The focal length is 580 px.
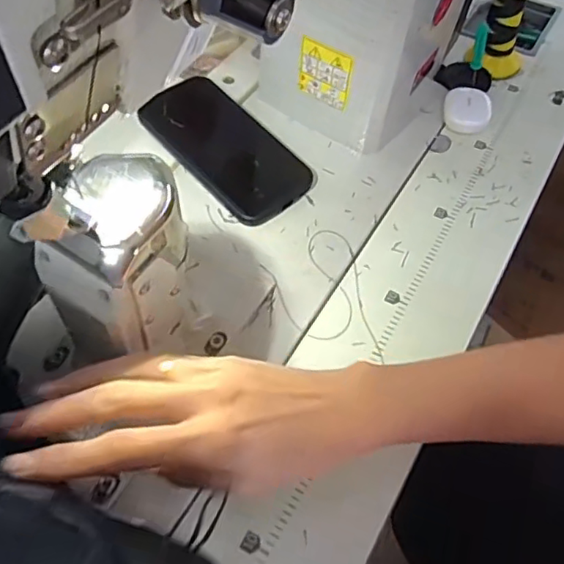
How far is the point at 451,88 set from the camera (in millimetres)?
576

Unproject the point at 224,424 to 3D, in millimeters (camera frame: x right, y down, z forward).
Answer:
(-28, 69, 303)

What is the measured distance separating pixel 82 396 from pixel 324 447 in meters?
0.128

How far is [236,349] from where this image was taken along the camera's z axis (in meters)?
0.441

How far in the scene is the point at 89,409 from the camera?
0.295 meters

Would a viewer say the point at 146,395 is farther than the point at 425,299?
No

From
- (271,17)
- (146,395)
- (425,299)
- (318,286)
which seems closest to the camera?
(271,17)

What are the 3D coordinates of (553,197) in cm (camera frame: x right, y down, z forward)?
(41.5, -12.8, 85.0)

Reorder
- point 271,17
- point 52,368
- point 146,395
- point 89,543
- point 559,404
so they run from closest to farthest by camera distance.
point 271,17 < point 89,543 < point 146,395 < point 559,404 < point 52,368

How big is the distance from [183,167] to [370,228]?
175 millimetres

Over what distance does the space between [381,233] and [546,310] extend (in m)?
0.660

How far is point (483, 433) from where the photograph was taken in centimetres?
36.2

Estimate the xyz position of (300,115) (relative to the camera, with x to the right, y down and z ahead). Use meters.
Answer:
(0.018, -0.164, 0.559)

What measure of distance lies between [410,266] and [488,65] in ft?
0.928

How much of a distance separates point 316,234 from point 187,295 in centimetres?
12.2

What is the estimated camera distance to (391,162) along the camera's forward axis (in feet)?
1.786

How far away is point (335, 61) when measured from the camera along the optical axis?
47.0 centimetres

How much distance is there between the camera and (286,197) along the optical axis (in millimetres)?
511

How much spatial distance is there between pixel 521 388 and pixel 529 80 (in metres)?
0.396

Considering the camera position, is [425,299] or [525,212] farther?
[425,299]

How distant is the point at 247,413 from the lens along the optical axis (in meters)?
0.312

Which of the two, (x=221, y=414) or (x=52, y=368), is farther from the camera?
(x=52, y=368)

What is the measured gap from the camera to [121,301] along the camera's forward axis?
0.988ft
